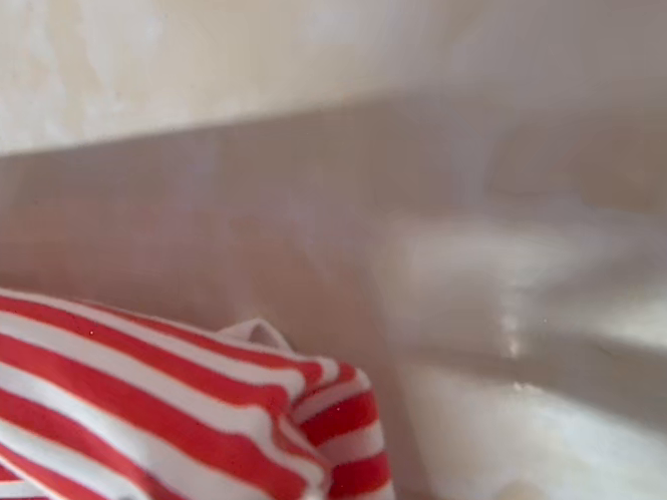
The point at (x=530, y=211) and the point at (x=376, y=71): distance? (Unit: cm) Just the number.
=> 2.9
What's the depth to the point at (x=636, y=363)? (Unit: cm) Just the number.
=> 9.8
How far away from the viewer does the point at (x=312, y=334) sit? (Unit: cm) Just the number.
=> 13.5
